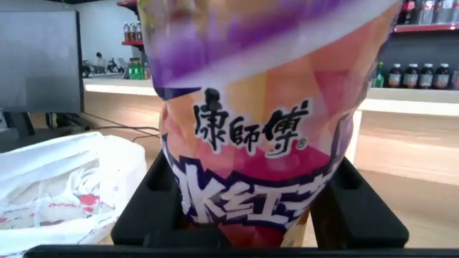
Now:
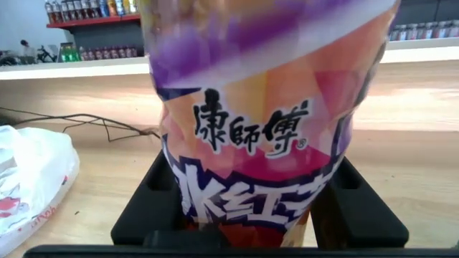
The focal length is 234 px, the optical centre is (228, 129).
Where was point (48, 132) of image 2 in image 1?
[128, 142]
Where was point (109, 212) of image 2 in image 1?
hidden
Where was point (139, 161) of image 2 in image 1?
hidden
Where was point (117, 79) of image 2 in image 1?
hidden
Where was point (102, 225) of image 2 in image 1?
hidden
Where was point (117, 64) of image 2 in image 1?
hidden
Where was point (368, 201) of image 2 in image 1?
on the gripper
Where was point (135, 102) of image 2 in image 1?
hidden
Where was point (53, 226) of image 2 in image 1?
hidden
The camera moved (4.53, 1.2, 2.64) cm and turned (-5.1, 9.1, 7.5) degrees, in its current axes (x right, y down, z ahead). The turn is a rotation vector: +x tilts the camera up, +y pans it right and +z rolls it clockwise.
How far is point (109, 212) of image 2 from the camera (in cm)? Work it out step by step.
Same point in image 1: hidden, so can't triangulate
Estimated depth ≈ 33.2 cm
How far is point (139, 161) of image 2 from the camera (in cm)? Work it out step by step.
Same point in image 1: hidden, so can't triangulate
Estimated depth ≈ 45.5 cm
